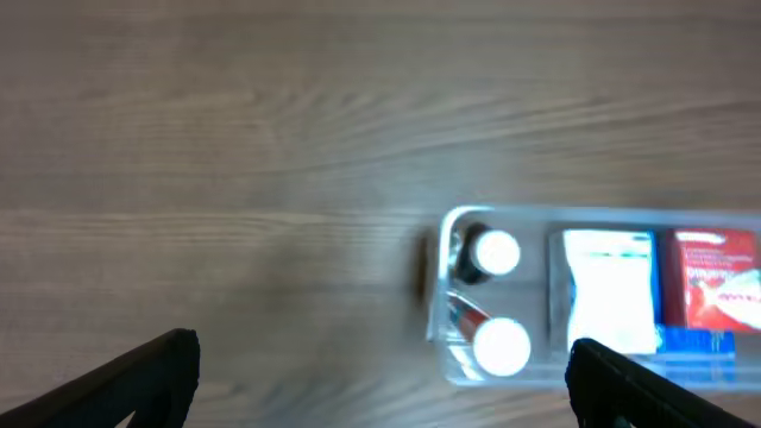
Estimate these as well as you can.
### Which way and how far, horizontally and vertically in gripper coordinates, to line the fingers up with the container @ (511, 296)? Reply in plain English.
To center the container @ (511, 296) on the tool axis, the gripper moves 12.9 centimetres to the right and 16.9 centimetres down.

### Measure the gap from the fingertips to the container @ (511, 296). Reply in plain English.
The container @ (511, 296) is located 31.9 centimetres from the end effector's fingertips.

